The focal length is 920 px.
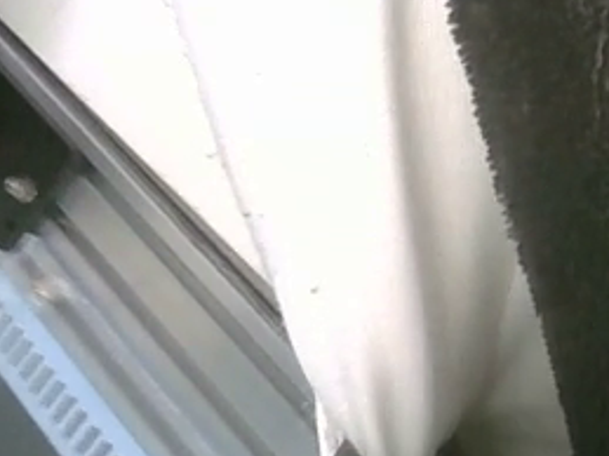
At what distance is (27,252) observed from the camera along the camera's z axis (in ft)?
1.708

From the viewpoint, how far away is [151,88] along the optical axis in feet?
1.657

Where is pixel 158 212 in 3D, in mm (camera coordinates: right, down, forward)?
(-73, -7, 483)

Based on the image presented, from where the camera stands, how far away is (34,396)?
1.627 ft

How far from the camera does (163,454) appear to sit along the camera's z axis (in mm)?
447

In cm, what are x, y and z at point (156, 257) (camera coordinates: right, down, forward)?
(-7.3, 1.5, 47.6)

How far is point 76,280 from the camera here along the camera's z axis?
499 mm

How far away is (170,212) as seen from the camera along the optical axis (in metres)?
0.481

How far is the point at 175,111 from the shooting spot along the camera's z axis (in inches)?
19.45

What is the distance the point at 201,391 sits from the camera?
0.445 meters

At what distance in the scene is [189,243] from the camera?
1.540 ft
